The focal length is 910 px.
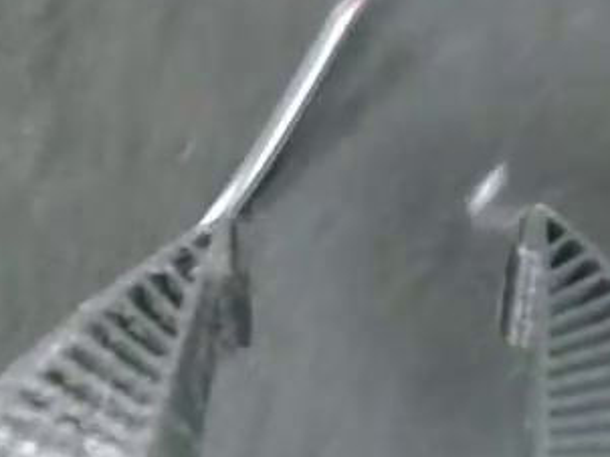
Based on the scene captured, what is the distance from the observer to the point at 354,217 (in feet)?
0.504

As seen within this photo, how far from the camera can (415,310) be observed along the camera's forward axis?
0.151 meters

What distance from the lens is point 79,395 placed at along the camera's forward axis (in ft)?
0.317

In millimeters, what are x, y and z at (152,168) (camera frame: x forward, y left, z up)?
(160, 26, 10)

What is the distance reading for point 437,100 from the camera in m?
0.152

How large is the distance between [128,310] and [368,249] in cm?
5.4

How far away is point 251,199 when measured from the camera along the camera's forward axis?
0.514 feet

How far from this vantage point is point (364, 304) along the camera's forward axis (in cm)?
15.3

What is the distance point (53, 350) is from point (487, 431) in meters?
0.076

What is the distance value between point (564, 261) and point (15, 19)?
107 mm

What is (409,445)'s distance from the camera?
0.150m

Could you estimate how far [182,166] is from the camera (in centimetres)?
15.9

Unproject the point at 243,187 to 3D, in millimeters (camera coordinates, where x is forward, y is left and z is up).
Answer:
(157, 11, 7)

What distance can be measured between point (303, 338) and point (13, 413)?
67 millimetres
